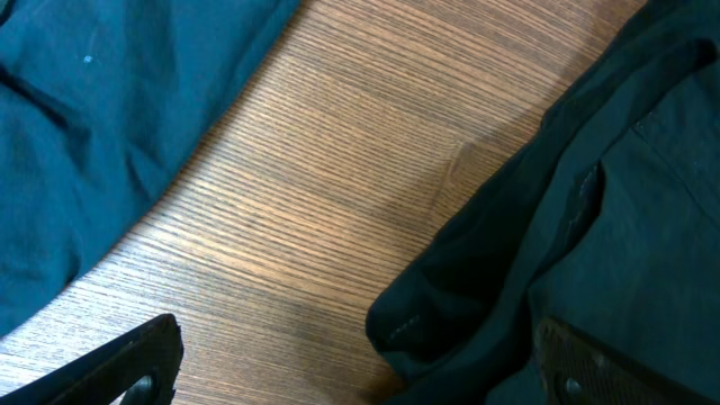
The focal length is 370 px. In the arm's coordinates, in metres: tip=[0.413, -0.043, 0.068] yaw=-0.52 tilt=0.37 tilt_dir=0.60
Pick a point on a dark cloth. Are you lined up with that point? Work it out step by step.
Dark cloth: at (578, 242)
Where the gripper would land: (330, 254)
Error right in the image ≈ 0.125 m
Error up in the image ≈ 0.003 m
Image right, in the arm's axes = (cos(yaw), sin(yaw)) = (cos(-0.52), sin(-0.52)) = (0.868, -0.497)
Image up, in the arm's axes = (-sin(yaw), cos(yaw)) = (0.497, 0.868)
Move = error right · image right + error up · image up = 0.125 · (0.868, -0.497) + 0.003 · (0.497, 0.868) = (0.110, -0.060) m
Goal = tip + move = (0.413, -0.043) + (0.110, -0.060) = (0.523, -0.103) m
Length of the move = √(0.110² + (-0.060)²) = 0.125 m
Lined up (within 0.02 m)? 0.125 ≥ 0.02, so no
